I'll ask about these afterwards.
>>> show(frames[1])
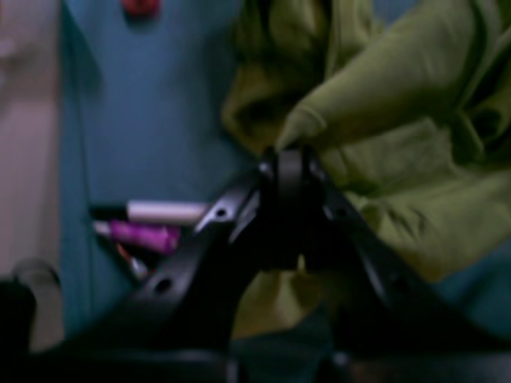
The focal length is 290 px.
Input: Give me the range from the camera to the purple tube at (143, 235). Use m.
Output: 0.291 m or so.
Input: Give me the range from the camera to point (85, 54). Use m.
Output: Estimated at 0.392 m.
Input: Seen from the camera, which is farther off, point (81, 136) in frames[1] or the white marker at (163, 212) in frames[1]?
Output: Point (81, 136) in frames[1] is more distant.
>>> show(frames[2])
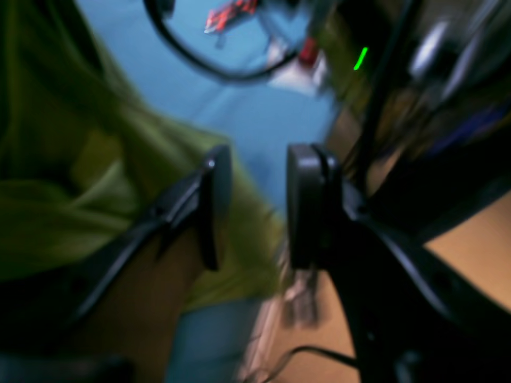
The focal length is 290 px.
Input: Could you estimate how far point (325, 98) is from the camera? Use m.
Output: Point (325, 98) sits about 0.473 m away.
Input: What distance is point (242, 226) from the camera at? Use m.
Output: Roughly 0.260 m.
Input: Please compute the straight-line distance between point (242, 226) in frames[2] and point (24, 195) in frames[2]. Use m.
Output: They're about 0.175 m apart.
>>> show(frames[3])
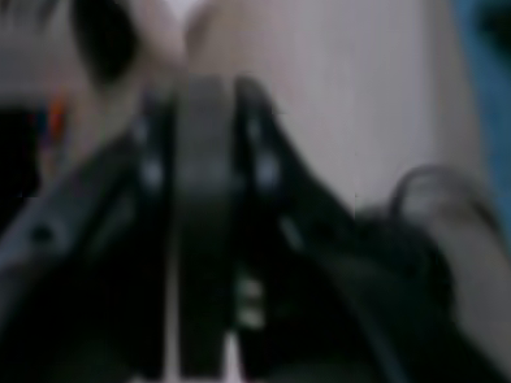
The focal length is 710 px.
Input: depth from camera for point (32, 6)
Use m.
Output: Approximately 0.733 m.
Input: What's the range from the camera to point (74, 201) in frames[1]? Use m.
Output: Somewhere near 0.322 m.
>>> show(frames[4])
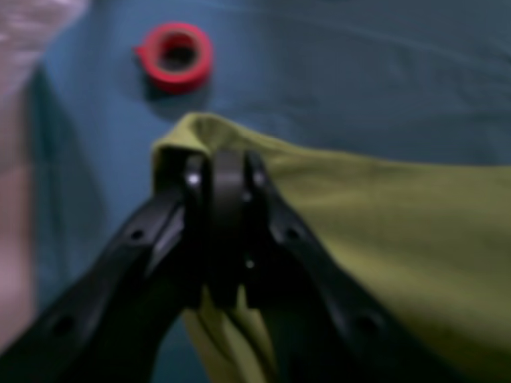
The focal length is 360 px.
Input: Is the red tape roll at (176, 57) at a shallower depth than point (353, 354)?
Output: no
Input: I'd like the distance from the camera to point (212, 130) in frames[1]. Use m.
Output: 0.331 m or so.
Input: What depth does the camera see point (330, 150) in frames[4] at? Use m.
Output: 0.251 m.
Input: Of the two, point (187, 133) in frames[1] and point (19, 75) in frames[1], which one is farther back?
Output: It's point (19, 75) in frames[1].
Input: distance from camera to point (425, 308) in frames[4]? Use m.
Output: Estimated at 0.192 m.
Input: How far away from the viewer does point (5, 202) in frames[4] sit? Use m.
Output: Roughly 0.224 m from the viewpoint.
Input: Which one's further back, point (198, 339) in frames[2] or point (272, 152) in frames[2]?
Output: Point (272, 152) in frames[2] is further.
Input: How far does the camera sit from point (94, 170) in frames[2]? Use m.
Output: It's about 0.287 m away.
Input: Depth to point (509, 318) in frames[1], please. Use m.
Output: 0.220 m, roughly.
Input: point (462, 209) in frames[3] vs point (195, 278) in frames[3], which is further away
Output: I'd go with point (462, 209) in frames[3].
